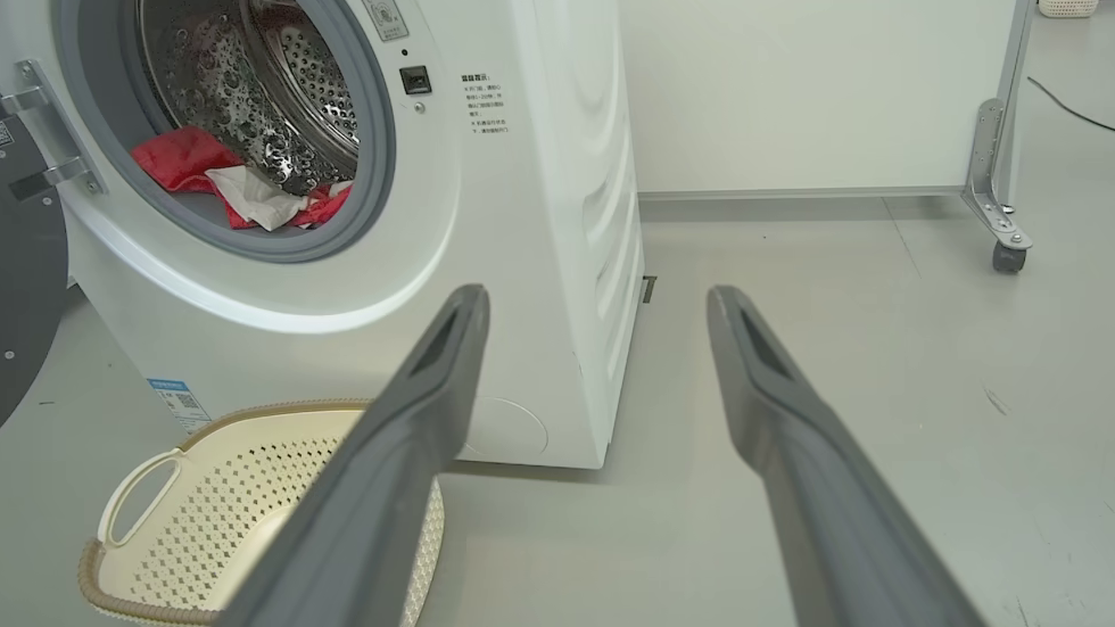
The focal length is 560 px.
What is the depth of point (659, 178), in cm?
114.5
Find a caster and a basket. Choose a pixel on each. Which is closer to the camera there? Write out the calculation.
Caster: pixel (1008, 258), depth ≈ 89.7 cm
Basket: pixel (163, 574), depth ≈ 56.9 cm
Compare the depths: 56.9 < 89.7
Closer: basket
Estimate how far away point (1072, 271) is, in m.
0.894
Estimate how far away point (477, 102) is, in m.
0.440
